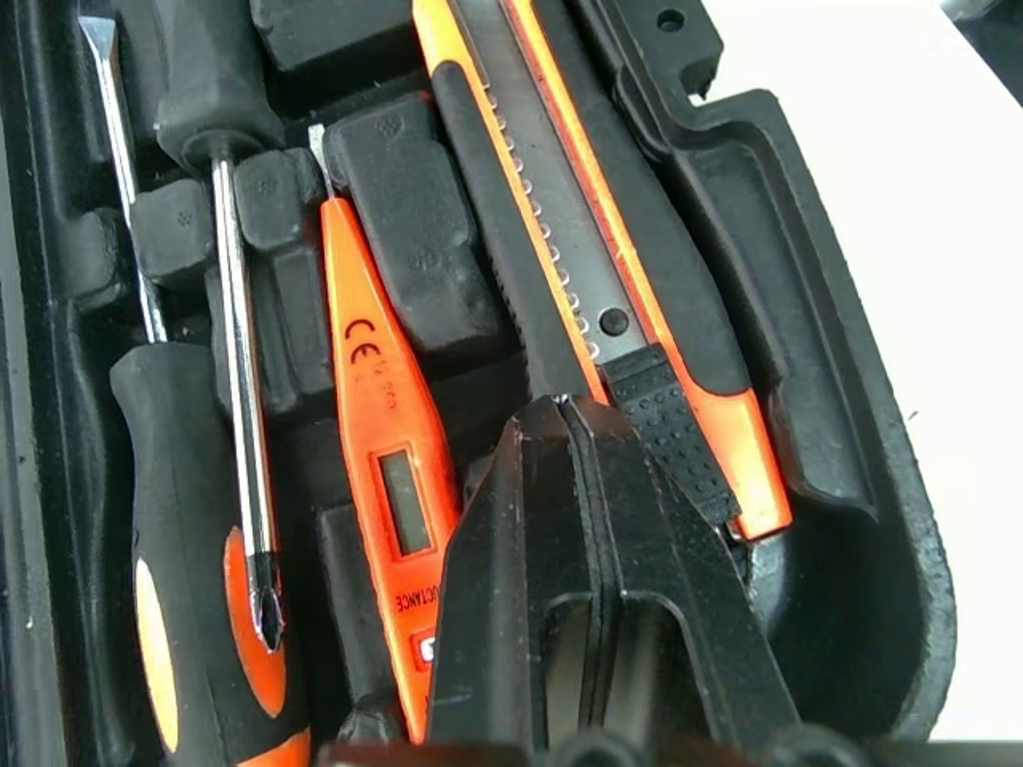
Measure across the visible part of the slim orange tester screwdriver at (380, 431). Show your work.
Actual size ≈ 1.7 cm
Endpoints: (341, 440), (439, 419)
Size in pixels = sqrt((439 - 341)^2 + (440 - 419)^2) = 100 px
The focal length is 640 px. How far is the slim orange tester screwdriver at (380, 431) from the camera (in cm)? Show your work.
Depth = focal length * actual size / size in pixels = 640 * 1.7 / 100 = 10.9 cm
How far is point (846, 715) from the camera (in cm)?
8.8
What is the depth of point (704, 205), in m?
0.11
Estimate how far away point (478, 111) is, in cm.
11.6
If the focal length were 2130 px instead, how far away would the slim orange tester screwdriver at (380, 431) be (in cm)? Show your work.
Depth = focal length * actual size / size in pixels = 2130 * 1.7 / 100 = 36.2 cm
